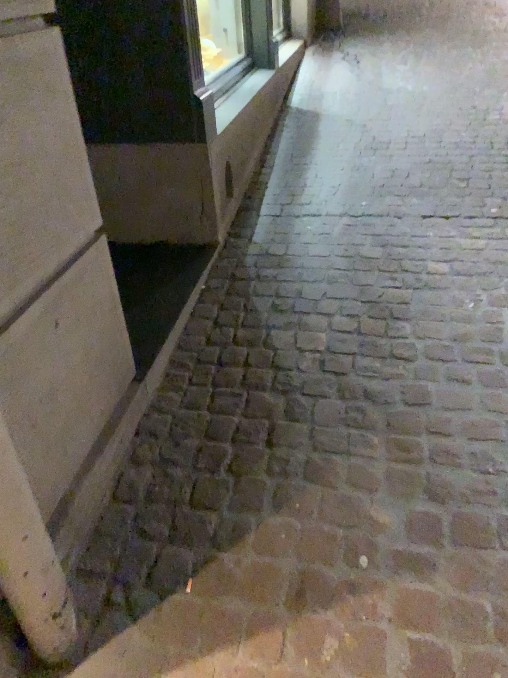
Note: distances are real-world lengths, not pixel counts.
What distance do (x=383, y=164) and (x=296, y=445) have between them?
2.23 metres

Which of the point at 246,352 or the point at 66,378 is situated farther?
the point at 246,352

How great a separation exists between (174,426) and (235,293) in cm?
77

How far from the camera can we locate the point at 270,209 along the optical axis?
2.94m

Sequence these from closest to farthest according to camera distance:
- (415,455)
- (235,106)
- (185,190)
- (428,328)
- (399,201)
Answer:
(415,455)
(428,328)
(185,190)
(399,201)
(235,106)

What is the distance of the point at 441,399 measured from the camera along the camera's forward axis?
1.71 metres

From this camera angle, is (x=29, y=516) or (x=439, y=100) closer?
(x=29, y=516)

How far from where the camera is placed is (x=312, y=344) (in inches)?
77.6

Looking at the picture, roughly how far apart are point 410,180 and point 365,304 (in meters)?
1.25

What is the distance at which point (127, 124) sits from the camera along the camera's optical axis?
7.79 ft

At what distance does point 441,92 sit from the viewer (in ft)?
14.4

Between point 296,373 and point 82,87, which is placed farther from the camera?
point 82,87

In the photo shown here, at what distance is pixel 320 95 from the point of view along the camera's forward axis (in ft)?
14.8

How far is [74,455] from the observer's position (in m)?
1.38

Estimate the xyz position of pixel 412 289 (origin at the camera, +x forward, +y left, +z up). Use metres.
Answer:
(2.22, -0.63, 0.17)

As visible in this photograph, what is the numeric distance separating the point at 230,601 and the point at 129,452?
21.0 inches

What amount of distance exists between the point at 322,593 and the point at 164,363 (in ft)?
3.03

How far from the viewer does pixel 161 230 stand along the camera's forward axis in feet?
8.44

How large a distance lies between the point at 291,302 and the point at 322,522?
1002 mm

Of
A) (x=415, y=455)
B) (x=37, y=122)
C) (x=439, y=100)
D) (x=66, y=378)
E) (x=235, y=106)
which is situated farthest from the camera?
(x=439, y=100)

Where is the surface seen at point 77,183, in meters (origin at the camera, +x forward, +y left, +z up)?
(1.33, 0.42, 0.35)

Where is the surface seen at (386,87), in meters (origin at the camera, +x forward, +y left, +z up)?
(4.61, -1.09, 2.00)

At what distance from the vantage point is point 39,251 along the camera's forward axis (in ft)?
3.85
